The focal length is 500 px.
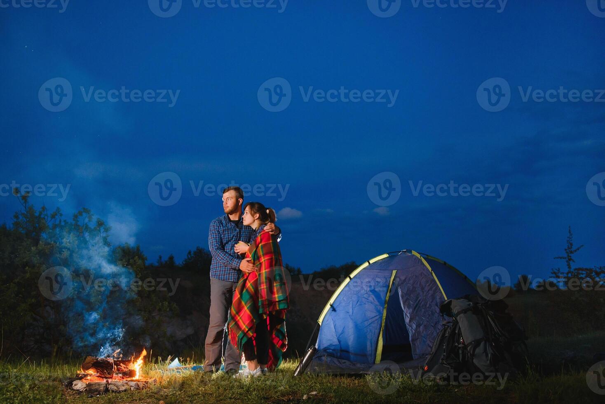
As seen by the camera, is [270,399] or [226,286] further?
[226,286]

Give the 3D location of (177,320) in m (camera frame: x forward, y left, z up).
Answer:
(14.04, 3.49, -3.29)

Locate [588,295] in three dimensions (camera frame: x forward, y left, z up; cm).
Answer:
(1335, -758, -248)

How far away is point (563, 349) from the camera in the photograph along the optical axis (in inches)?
316

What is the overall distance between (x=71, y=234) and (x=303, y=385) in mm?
6217

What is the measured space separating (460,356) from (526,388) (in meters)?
0.81

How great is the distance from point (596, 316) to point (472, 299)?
29.1 feet

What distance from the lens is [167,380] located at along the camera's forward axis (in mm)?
6445

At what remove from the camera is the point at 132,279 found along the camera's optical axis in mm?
10664

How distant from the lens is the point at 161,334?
36.1 feet

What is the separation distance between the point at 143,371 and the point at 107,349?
2.89 meters

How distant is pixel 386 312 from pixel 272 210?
2577 mm

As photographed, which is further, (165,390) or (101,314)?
(101,314)

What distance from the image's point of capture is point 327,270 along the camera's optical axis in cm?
2105

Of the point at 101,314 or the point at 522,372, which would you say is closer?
the point at 522,372

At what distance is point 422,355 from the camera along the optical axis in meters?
7.04

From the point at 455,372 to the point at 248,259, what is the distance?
2.86 metres

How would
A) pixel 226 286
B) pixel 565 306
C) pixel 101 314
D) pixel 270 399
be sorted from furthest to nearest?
pixel 565 306, pixel 101 314, pixel 226 286, pixel 270 399

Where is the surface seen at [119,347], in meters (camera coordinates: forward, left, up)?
(10.02, 3.65, -2.90)

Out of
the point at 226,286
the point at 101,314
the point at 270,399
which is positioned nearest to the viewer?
the point at 270,399

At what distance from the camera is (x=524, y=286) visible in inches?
653

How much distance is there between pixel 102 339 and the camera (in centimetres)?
983

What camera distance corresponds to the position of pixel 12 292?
9.38 meters
